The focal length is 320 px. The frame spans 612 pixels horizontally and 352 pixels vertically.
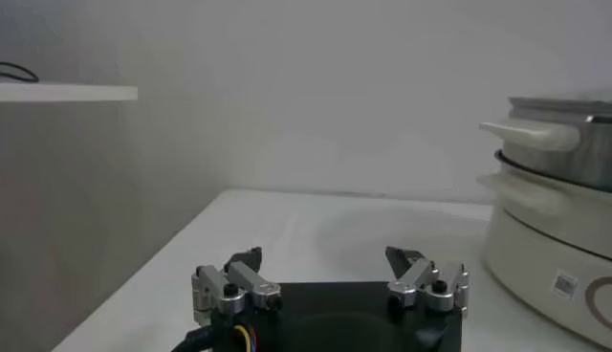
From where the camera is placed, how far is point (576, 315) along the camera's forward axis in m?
0.29

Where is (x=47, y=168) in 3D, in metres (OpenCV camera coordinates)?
(-0.603, -0.024, 0.715)

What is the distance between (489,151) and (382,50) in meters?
0.30

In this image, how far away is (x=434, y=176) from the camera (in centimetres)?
66.3

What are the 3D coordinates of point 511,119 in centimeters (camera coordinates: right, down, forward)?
(23.2, -6.9, 35.7)

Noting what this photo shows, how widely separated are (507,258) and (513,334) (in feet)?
0.29

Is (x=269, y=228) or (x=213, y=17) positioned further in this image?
(x=213, y=17)

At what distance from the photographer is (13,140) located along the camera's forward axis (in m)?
0.70

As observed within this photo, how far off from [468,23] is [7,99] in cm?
68.3

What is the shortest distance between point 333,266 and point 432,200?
0.35 meters

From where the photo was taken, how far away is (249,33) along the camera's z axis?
0.61 meters

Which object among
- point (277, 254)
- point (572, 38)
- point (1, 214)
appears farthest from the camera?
point (1, 214)

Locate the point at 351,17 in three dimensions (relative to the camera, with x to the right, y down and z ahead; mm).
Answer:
(80, -305, 591)

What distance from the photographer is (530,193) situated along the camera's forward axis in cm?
30.4

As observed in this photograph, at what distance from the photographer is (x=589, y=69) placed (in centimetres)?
58.5

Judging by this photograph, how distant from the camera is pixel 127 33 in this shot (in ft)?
2.04

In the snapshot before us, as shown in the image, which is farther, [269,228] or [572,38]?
[572,38]

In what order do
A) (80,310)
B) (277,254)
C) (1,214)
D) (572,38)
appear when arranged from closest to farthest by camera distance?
(277,254), (572,38), (1,214), (80,310)

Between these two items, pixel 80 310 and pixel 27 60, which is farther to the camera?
pixel 80 310

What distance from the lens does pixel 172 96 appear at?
0.65 meters

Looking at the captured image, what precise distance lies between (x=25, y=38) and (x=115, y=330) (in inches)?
26.78

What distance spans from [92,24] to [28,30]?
0.14 metres

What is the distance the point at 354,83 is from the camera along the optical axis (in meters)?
0.62
